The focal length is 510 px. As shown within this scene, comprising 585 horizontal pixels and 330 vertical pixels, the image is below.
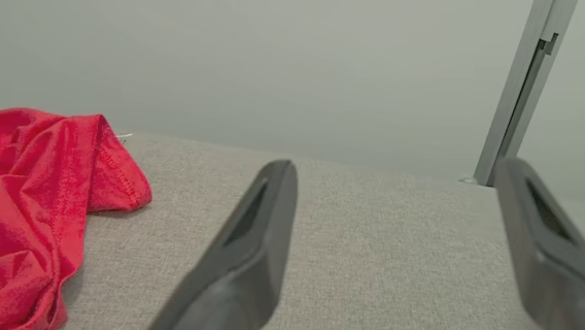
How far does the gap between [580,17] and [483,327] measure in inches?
22.98

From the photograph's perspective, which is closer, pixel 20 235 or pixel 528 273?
pixel 528 273

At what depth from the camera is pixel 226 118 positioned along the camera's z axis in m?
0.782

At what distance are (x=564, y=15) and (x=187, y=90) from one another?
564mm

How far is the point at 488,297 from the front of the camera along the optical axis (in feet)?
1.079

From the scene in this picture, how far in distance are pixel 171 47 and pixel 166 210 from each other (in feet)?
1.352

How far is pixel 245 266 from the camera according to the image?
0.082m

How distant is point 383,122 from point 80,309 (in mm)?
555

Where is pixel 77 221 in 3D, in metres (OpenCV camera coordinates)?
(-0.128, 0.034, 0.345)

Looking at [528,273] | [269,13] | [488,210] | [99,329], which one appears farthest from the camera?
[269,13]

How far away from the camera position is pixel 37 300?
270 millimetres

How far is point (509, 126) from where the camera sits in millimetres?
775

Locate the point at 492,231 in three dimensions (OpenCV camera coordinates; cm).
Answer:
(16.9, 5.8, 41.1)

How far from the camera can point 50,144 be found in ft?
1.147

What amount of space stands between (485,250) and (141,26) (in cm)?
55.4

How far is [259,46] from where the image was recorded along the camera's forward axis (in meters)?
0.730

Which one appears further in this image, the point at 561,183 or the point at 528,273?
the point at 561,183

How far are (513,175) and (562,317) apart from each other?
1.27 inches

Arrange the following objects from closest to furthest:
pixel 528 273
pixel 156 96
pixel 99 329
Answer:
pixel 528 273, pixel 99 329, pixel 156 96

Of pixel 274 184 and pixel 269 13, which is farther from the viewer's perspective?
pixel 269 13

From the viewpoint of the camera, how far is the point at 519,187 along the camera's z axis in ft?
0.286

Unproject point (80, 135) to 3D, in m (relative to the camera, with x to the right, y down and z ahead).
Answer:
(-0.133, -0.020, 0.360)

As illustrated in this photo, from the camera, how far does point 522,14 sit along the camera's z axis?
681 mm
